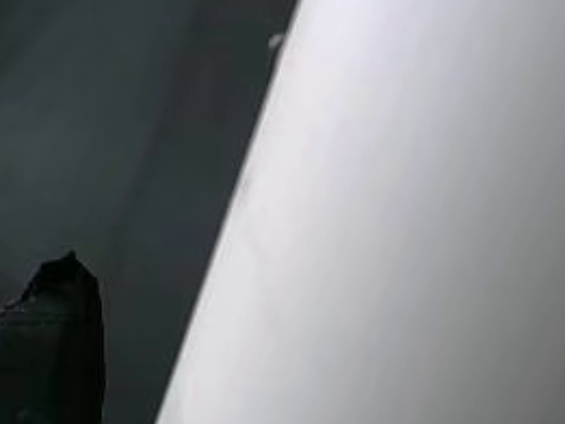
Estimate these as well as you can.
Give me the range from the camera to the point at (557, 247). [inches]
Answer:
Close to 2.2 inches.
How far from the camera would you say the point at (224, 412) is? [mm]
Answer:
Depth: 61 millimeters.
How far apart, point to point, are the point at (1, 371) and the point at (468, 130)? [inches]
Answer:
About 1.7 inches.
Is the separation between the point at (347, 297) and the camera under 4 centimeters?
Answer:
No.
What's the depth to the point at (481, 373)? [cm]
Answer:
About 5.8 centimeters.
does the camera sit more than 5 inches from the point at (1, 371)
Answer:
No.
